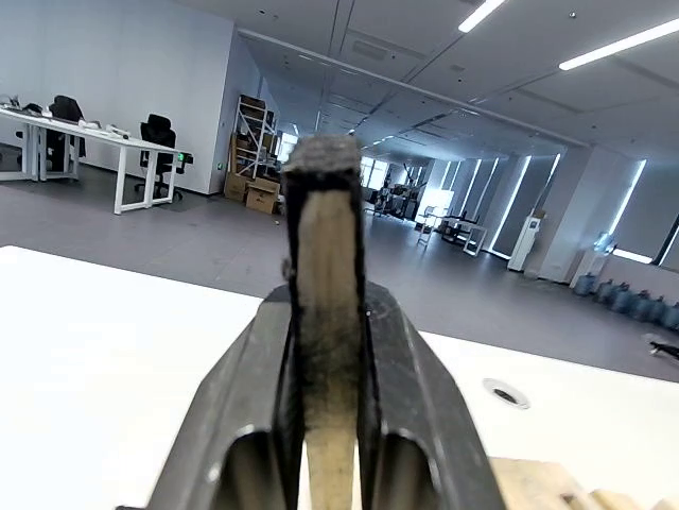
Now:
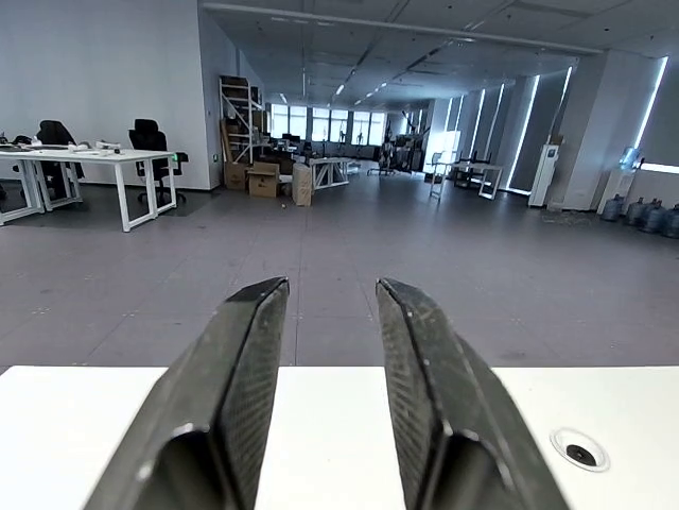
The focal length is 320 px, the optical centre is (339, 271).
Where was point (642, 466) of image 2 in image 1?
[559, 416]
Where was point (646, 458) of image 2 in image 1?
[564, 412]
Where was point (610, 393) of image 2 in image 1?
[542, 371]
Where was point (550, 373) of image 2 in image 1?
[492, 348]
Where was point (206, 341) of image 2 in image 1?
on the gripper
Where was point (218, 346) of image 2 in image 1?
on the gripper
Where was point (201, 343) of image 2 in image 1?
on the gripper
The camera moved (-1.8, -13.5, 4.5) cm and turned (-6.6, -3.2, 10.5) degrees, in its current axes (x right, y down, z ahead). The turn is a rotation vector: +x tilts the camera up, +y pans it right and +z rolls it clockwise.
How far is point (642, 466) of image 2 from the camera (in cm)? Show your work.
Same point in image 1: (559, 416)
Lens distortion: small
Corrected for the turn = (559, 416) rotated by (6.6, 3.2, -10.5) degrees = (597, 335)
Disparity in y = 335 - 466 = -131 px
Pixels from centre = 335 - 271 = 64 px
Depth = (focal length * move down - pixels from centre * move ahead) / disparity = (320 * (-13.5) - 64 * 4.5) / (-131) = (-4320 - 288) / (-131) = -4608 / (-131) = 35.2 cm
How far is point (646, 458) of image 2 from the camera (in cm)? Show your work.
Same point in image 1: (564, 412)
Lens distortion: small
Corrected for the turn = (564, 412) rotated by (6.6, 3.2, -10.5) degrees = (602, 331)
Disparity in y = 331 - 458 = -127 px
Pixels from centre = 331 - 271 = 60 px
Depth = (focal length * move down - pixels from centre * move ahead) / disparity = (320 * (-13.5) - 60 * 4.5) / (-127) = (-4320 - 270) / (-127) = -4590 / (-127) = 36.1 cm
